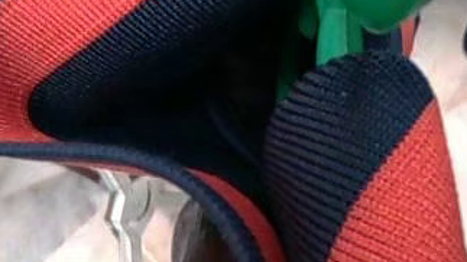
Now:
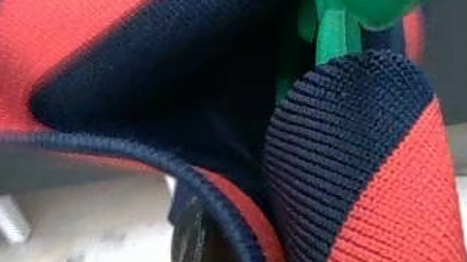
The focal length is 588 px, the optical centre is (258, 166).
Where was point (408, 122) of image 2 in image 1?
on the gripper
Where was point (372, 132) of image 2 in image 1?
on the gripper
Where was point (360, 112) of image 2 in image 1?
on the gripper
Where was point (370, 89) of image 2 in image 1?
on the gripper
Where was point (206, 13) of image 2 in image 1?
on the gripper
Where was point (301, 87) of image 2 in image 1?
on the gripper
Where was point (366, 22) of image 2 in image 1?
on the gripper
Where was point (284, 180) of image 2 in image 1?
on the gripper
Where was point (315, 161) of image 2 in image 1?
on the gripper
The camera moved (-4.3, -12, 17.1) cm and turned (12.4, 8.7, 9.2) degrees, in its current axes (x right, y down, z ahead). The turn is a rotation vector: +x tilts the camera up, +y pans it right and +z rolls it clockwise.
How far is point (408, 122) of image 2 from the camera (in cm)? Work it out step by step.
Match in image 1: it moves with the camera, so can't triangulate
Estimated depth ≈ 6.5 cm
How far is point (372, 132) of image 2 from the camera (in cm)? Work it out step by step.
Match in image 1: it moves with the camera, so can't triangulate
Estimated depth ≈ 6.3 cm
